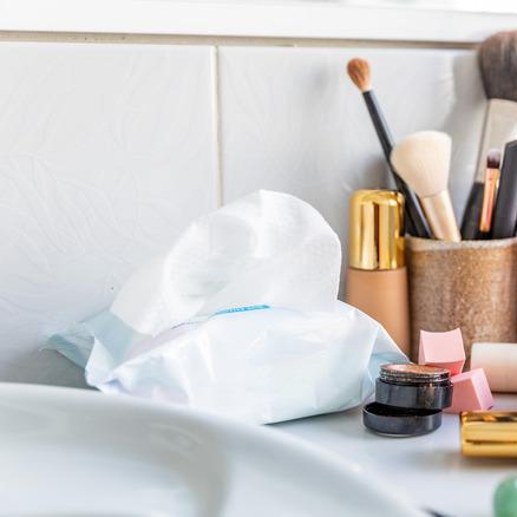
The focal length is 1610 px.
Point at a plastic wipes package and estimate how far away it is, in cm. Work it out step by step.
Position in the image: (239, 319)
Edge pixels: (51, 336), (377, 322)
Apparent span = sqrt((377 - 51)^2 + (336 - 322)^2) = 326 px
Actual span: about 16.1 cm
Distance from the camera = focal length * actual span / apparent span = 1610 * 16.1 / 326 = 79.5 cm
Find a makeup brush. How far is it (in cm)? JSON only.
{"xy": [511, 97], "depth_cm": 91.4}
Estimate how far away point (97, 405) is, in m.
0.72
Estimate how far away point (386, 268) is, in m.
0.86
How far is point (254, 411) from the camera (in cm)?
77.7
